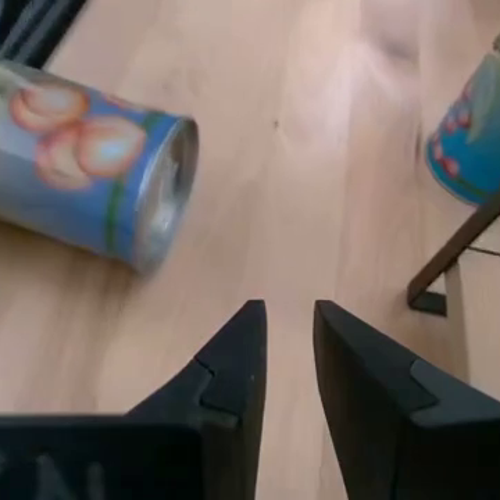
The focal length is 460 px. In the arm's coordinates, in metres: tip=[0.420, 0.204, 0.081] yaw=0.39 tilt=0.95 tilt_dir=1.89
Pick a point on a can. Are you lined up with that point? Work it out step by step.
Can: at (67, 160)
Going straight down, the gripper lands at: (256, 416)
Error right in the image ~ -0.077 m
Error up in the image ~ 0.075 m
Image right, in the arm's axes = (cos(yaw), sin(yaw)) = (cos(0.39), sin(0.39)) = (0.925, 0.380)
Image up, in the arm's axes = (-sin(yaw), cos(yaw)) = (-0.380, 0.925)
Move = error right * image right + error up * image up = -0.077 * (0.925, 0.380) + 0.075 * (-0.380, 0.925) = (-0.100, 0.040) m
Target = tip + move = (0.420, 0.204) + (-0.100, 0.040) = (0.320, 0.244) m
Distance to move = sqrt((-0.100)**2 + 0.040**2) = 0.108 m
Lined up (within 0.02 m)? 0.108 >= 0.02, so no
